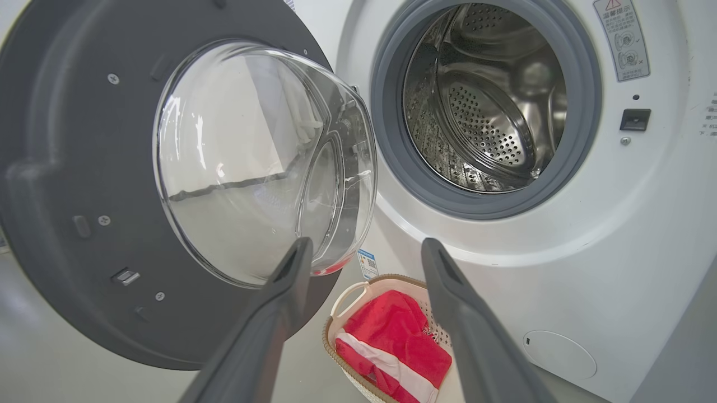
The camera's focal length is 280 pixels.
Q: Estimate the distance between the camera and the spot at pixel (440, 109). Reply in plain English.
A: That's 67.9 centimeters.
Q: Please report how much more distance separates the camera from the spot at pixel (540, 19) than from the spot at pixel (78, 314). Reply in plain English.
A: Around 10.0 centimeters, I think.
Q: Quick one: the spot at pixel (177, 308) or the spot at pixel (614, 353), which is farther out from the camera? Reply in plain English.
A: The spot at pixel (614, 353) lies farther out.
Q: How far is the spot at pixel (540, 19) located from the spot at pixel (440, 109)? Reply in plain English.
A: It's about 40.8 centimeters.
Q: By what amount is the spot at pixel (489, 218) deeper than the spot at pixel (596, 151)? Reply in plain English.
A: By about 13.7 centimeters.
